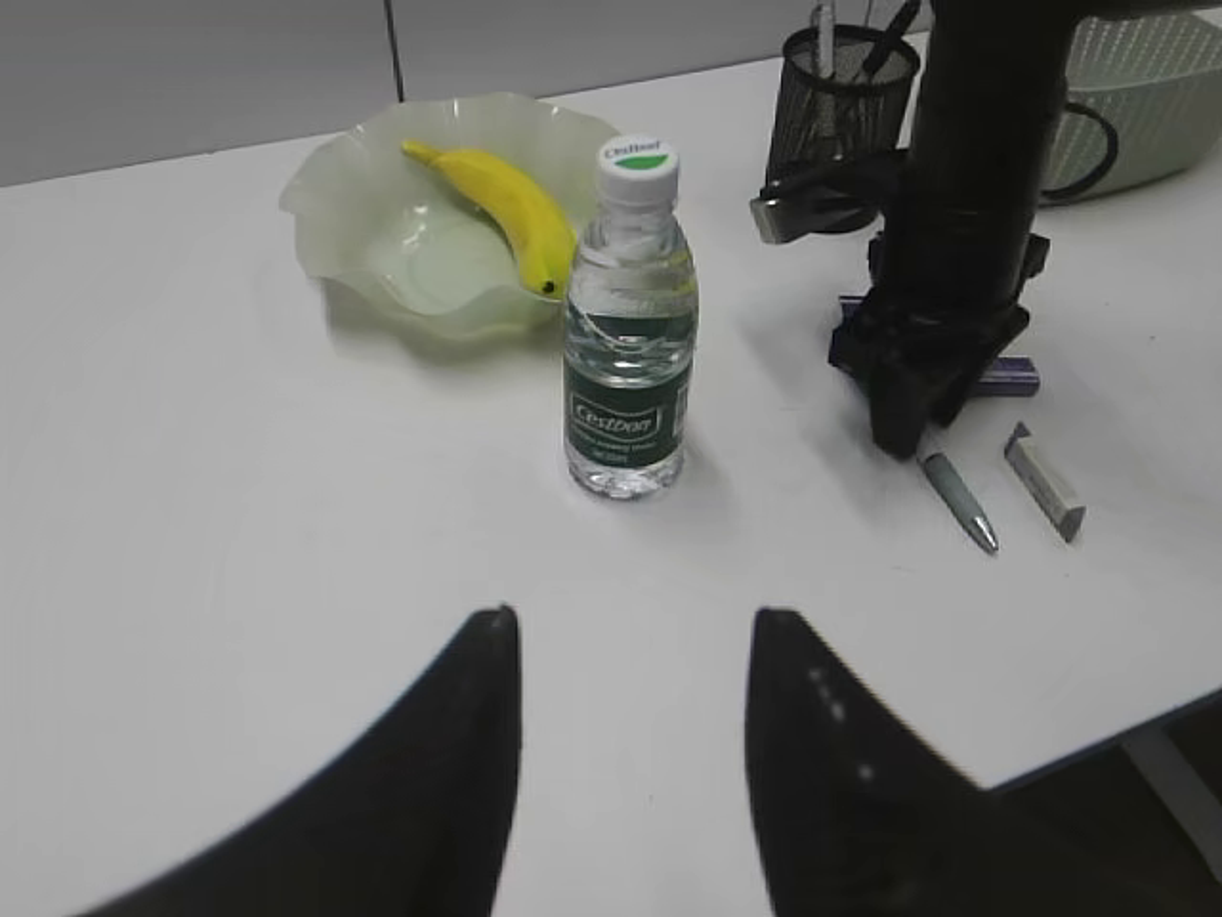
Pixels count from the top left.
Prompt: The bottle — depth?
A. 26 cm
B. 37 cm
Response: B

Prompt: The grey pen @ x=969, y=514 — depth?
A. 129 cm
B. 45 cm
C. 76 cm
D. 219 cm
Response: B

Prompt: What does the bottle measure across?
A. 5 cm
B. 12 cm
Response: A

